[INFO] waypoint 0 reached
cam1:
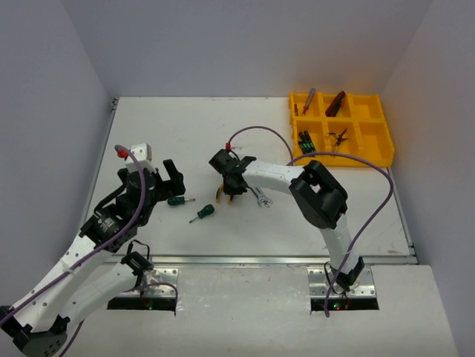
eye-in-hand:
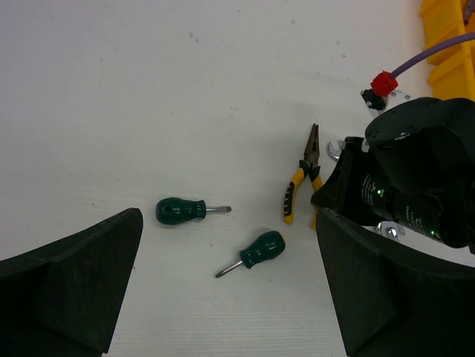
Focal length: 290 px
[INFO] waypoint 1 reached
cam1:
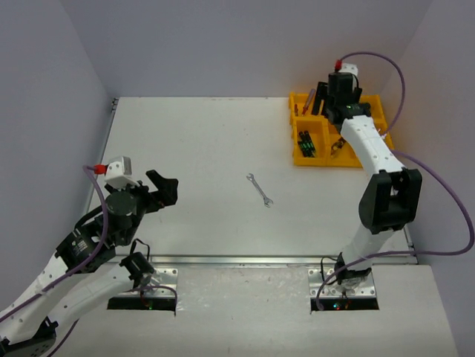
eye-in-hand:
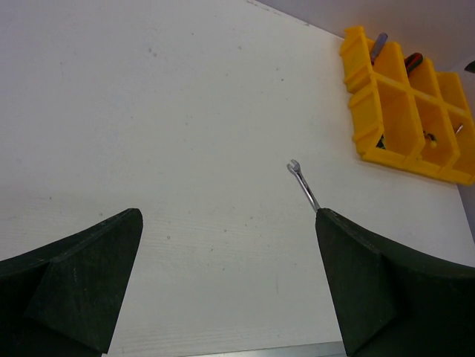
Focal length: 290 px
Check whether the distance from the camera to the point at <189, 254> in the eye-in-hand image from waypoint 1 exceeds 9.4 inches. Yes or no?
Yes
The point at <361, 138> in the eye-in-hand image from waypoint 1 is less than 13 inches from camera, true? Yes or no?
No
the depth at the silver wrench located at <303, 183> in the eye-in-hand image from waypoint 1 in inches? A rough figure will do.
About 21 inches
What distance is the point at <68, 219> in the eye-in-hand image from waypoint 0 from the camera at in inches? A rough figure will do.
About 13 inches
